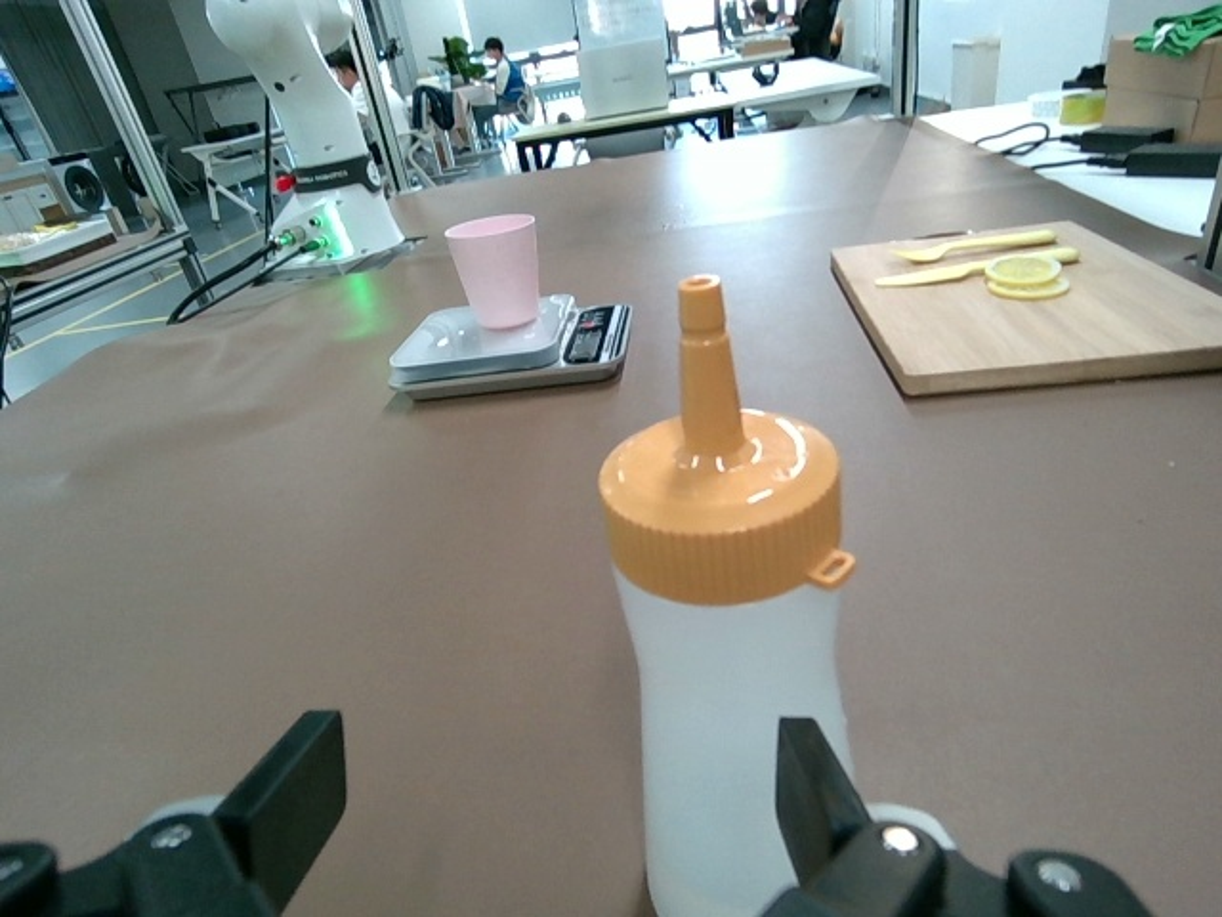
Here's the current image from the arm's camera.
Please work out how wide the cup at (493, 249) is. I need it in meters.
roughly 0.066 meters

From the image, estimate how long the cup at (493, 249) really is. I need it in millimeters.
roughly 101 millimeters

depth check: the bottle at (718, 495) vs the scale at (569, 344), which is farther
the scale

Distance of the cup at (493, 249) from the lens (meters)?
roughly 0.597 meters

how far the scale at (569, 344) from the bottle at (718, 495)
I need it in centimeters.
roughly 49.9 centimeters

